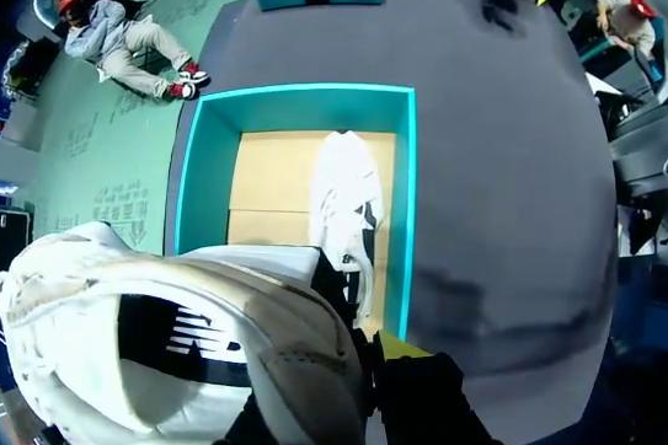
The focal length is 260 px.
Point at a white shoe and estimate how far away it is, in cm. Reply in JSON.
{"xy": [346, 192], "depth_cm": 33.2}
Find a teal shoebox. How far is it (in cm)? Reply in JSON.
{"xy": [281, 114], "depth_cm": 35.3}
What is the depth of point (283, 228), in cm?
41.1
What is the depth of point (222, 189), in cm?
37.6
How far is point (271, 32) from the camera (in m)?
0.424
